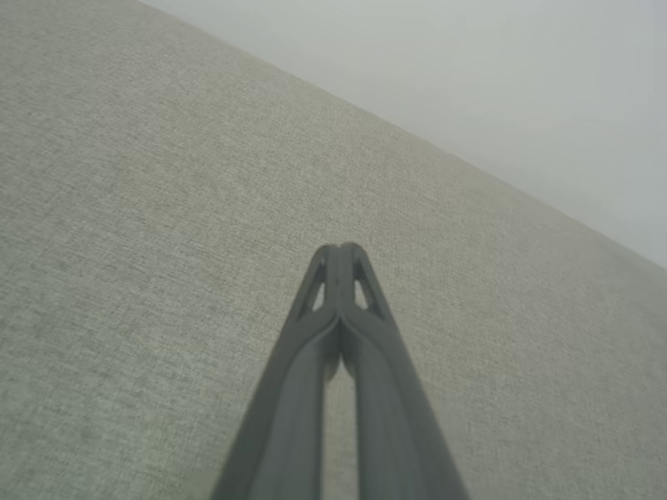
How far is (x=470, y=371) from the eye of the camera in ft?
0.774

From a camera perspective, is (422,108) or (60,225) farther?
(422,108)

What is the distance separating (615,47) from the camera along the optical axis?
0.511m

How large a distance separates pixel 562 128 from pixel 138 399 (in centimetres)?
65.8

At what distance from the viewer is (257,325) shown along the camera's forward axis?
202 millimetres

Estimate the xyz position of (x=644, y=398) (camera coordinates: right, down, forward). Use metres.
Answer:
(0.229, 0.110, 0.283)

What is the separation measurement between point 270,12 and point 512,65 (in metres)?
0.353

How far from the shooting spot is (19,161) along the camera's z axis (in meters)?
0.208

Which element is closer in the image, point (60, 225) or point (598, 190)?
point (60, 225)

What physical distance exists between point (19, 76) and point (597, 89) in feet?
2.184

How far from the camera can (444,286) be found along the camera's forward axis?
0.897 ft

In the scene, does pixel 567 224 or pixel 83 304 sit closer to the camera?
pixel 83 304

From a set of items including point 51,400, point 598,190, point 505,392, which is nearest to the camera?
point 51,400

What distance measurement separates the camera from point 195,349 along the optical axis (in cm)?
18.4

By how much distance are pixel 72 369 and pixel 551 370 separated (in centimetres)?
26.8

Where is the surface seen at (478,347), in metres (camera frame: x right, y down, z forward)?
(0.091, 0.061, 0.251)

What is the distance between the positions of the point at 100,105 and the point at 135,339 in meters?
0.166

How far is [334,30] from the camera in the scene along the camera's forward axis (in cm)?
55.9

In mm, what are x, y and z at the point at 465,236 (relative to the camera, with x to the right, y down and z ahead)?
(109, -11, 326)

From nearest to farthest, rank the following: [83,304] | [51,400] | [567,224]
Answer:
[51,400] < [83,304] < [567,224]

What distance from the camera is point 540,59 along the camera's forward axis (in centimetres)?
53.7

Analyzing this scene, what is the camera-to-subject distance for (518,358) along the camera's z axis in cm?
25.8

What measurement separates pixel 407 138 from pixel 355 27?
0.777 ft
